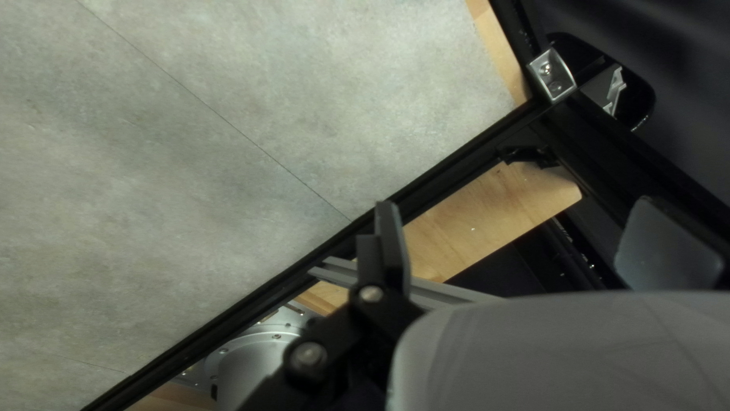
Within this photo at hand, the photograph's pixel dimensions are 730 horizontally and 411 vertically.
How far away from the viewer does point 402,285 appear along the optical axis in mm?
115

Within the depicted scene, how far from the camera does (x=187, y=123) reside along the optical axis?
0.260m

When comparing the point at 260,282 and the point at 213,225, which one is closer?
the point at 213,225

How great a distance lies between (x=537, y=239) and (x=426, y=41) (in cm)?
35.1

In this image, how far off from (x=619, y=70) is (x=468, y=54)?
101 mm

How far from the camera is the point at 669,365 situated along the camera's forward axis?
2.69 inches

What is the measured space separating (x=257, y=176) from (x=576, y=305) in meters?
0.250

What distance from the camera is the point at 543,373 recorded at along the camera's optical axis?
69 mm

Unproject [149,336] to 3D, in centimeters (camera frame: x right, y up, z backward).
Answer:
(-20.5, -12.4, -39.5)

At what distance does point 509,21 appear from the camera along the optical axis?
0.257 meters

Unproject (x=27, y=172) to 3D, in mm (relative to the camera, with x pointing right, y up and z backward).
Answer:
(-213, 23, -260)

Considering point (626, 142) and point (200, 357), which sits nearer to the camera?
point (626, 142)

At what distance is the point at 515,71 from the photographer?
0.925 feet

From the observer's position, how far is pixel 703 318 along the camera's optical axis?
7.6cm

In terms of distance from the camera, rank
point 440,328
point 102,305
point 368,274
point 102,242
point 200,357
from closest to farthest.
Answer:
point 440,328 → point 368,274 → point 102,242 → point 102,305 → point 200,357

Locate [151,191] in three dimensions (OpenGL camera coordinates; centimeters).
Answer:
(-14.8, 1.2, -28.8)

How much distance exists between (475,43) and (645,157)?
12.0cm

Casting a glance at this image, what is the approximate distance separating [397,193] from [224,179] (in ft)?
0.436

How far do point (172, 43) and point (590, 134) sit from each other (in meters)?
0.255

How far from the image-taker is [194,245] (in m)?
0.329

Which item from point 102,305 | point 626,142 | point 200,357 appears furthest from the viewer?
point 200,357

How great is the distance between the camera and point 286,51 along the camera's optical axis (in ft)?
0.795

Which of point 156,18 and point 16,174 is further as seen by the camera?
point 16,174
